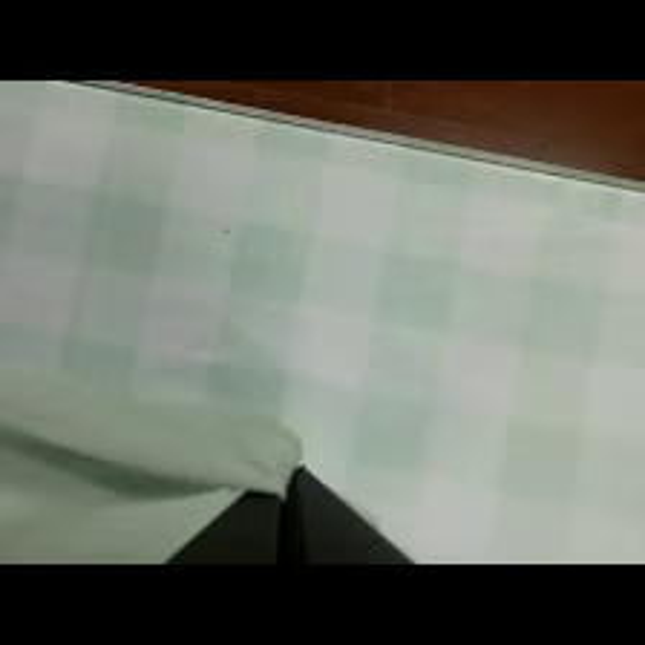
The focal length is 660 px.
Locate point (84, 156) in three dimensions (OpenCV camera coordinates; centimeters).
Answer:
(-10.7, -11.1, 36.3)

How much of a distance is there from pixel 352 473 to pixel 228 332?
10.0cm

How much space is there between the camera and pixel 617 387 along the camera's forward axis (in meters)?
0.352

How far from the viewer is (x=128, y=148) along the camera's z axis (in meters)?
0.364

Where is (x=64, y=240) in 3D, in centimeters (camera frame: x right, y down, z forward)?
(-11.6, -6.4, 35.7)

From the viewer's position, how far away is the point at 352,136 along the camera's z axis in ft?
1.195

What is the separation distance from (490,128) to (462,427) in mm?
167

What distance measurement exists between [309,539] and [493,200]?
27.6 centimetres

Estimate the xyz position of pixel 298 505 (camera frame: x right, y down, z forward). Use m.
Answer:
(0.005, 0.037, 0.167)

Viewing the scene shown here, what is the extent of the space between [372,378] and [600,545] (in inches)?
5.78

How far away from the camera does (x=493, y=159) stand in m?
0.366

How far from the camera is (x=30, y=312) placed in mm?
352

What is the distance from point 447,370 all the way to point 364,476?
7.2 cm

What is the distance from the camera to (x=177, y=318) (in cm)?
35.4

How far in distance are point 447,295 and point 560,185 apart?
8.9 centimetres

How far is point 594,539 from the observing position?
34.7cm

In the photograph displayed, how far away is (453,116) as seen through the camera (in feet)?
1.202

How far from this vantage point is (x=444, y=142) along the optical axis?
0.365 meters
